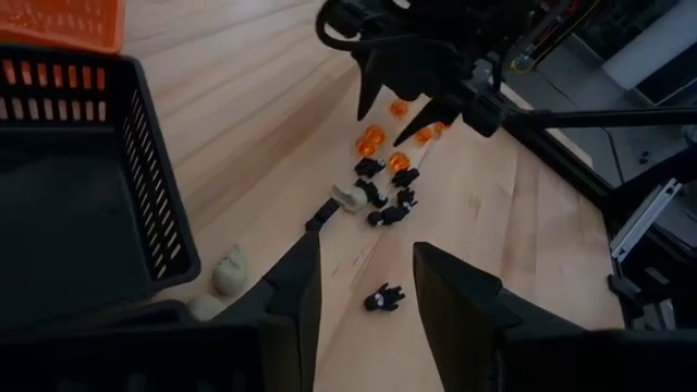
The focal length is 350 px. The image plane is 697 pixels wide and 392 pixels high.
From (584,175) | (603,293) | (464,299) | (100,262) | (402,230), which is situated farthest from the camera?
(584,175)

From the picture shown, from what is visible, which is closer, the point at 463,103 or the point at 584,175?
the point at 463,103

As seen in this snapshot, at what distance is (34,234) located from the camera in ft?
0.629

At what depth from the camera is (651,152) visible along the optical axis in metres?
3.533

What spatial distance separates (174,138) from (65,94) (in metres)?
0.070

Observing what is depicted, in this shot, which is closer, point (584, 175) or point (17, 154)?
point (17, 154)

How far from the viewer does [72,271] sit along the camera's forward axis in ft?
0.627

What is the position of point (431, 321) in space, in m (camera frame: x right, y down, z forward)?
(0.020, 0.030, 0.085)

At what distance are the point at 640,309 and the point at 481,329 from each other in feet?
1.888

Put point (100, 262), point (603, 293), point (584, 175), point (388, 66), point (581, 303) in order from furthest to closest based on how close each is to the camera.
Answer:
point (584, 175), point (603, 293), point (581, 303), point (388, 66), point (100, 262)

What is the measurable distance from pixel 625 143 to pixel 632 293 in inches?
148.83

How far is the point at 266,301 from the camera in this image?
0.220ft

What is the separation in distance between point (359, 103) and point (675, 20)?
494.2 cm

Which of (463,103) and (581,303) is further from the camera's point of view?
(581,303)

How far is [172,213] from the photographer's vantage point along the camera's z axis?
7.37 inches

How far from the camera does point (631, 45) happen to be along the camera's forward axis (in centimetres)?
392.0

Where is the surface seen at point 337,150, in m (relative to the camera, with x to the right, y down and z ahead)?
(-0.014, -0.049, 0.356)

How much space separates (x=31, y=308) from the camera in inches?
6.87

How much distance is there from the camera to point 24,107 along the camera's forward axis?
212mm

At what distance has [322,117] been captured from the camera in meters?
0.374

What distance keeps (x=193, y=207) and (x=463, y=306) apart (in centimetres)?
22.4

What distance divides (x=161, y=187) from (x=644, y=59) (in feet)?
17.004

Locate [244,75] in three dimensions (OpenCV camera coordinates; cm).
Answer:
(-10.6, -12.3, 34.9)
